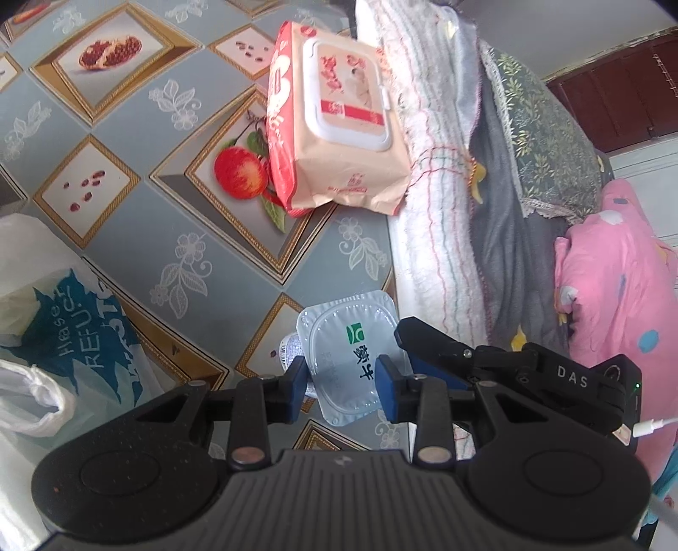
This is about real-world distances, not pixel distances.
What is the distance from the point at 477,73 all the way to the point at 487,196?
0.170 meters

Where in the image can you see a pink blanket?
[615,297]

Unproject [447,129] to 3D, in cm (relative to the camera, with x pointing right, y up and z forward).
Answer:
(9.6, 14.7, 25.0)

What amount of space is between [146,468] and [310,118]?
0.223m

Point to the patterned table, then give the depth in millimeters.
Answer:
(140, 221), 182 millimeters

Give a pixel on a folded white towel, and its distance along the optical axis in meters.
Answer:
[428,191], 0.243 meters

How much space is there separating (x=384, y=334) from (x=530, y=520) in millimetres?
129

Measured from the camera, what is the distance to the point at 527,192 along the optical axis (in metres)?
0.369

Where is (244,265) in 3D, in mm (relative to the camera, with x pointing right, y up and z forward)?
(-70, 18, 219)

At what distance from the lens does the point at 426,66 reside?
23.9 cm

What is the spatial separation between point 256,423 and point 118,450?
1.43 inches

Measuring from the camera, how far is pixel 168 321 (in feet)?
0.614

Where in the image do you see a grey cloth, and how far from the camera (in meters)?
(504,237), 0.297 meters

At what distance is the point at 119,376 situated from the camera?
0.130 meters

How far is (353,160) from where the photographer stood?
0.719ft

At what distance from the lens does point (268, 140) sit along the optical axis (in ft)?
0.776

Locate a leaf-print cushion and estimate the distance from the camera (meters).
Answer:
(543, 140), 0.366 meters

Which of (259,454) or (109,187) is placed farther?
(109,187)

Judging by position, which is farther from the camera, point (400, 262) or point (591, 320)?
point (591, 320)

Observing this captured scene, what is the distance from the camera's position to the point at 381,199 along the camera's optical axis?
0.258 metres

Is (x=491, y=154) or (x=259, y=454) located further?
(x=491, y=154)

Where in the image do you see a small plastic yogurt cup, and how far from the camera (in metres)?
(352, 352), 0.155 metres

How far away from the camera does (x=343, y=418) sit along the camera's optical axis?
0.150 meters
